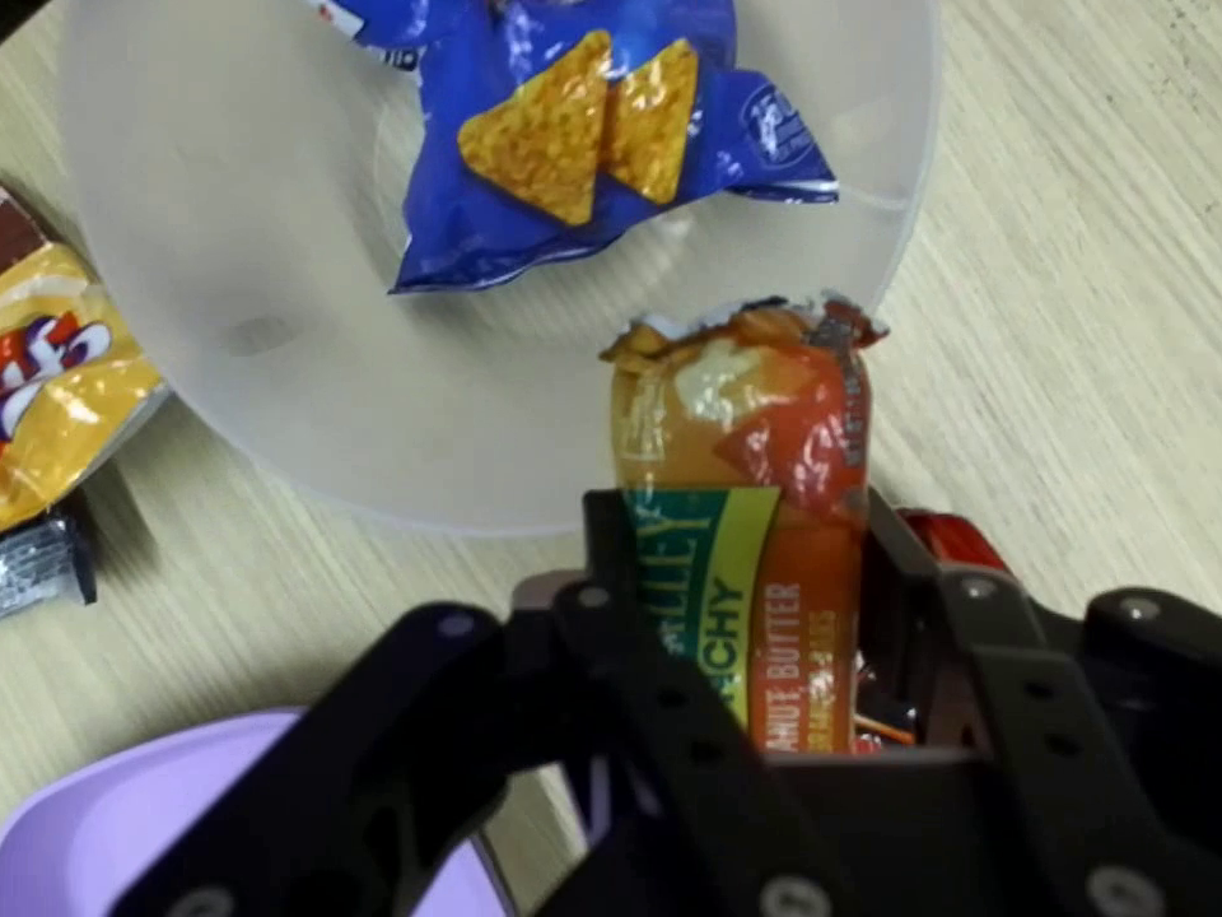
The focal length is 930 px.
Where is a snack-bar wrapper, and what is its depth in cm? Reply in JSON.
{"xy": [738, 390], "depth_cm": 14.6}
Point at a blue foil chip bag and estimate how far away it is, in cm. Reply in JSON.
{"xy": [597, 112], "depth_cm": 23.0}
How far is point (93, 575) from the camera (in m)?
0.313
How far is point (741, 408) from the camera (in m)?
0.146
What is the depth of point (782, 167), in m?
0.231
